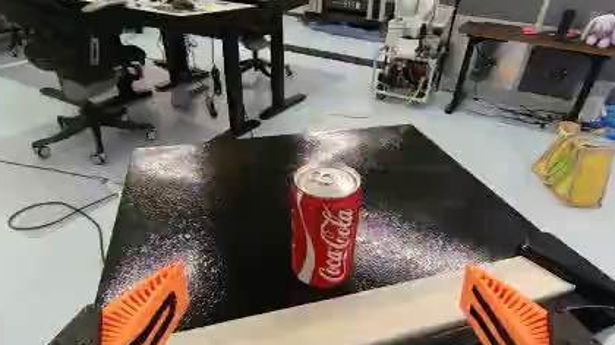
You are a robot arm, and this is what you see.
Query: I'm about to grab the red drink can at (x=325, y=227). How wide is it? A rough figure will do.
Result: 6 cm
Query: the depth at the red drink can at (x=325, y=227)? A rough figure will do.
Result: 28 cm
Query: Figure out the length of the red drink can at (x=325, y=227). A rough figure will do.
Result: 11 cm
